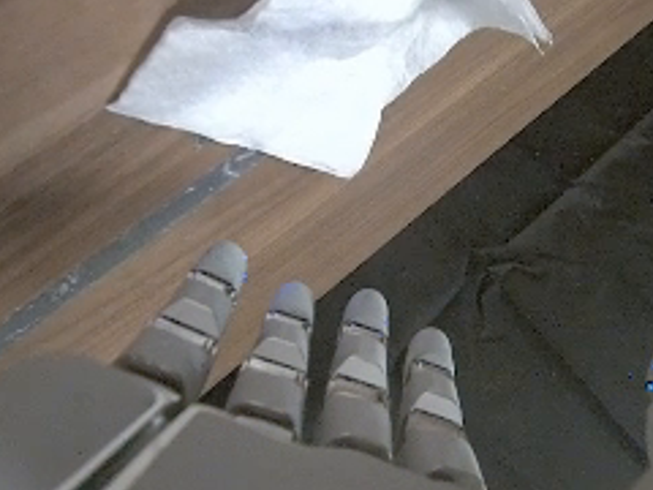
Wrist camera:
Straight-line distance, pixel (447, 96) to pixel (540, 132), in inches? Roughly is fine.

9 inches

Report the depth value at pixel (53, 115). (Unit: inches) Roughly is fine.

7 inches

Does pixel (110, 317) fall at a range of less than 20 inches from the camera? (yes/no)

yes

